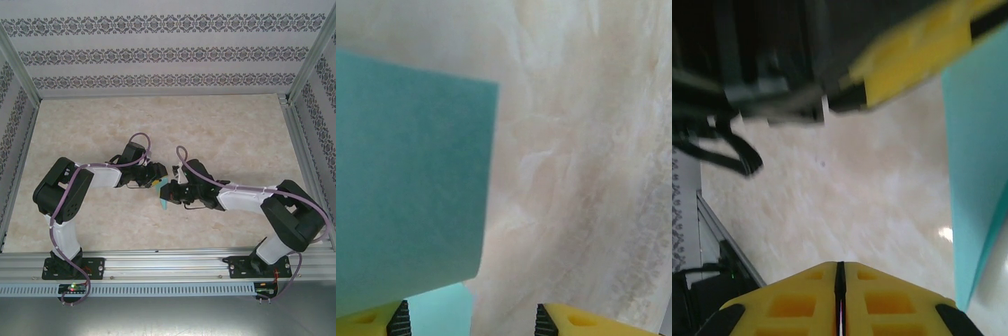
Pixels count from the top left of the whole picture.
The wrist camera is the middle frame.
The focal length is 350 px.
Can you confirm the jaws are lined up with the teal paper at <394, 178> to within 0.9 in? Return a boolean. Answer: false
